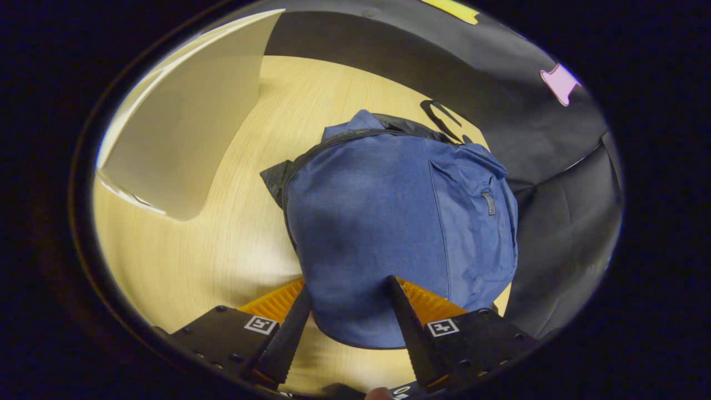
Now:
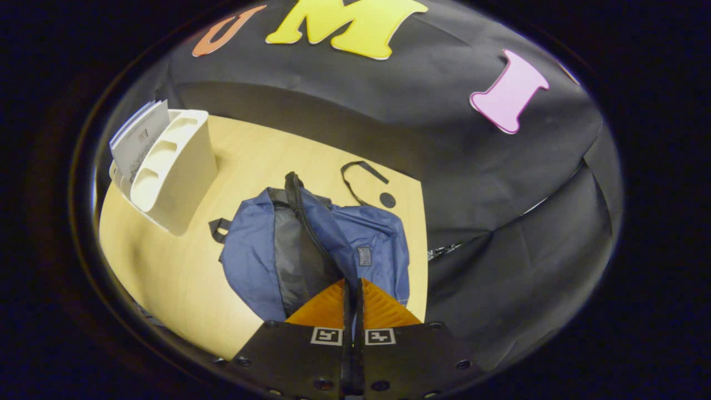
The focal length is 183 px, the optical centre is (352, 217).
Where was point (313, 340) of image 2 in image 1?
on the gripper
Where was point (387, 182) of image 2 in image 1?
[461, 125]
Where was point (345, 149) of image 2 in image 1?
[412, 88]
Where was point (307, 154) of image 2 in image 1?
[380, 85]
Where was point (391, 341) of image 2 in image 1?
on the gripper
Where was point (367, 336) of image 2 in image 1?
on the gripper
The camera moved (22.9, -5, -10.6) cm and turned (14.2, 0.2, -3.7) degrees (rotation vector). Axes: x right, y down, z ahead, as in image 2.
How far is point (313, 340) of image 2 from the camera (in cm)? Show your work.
In image 1: it moves with the camera, so can't triangulate
Depth ~ 6.2 cm
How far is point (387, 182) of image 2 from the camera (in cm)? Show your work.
In image 1: (461, 125)
Lens distortion: too large to triangulate
Depth ~ 58.9 cm
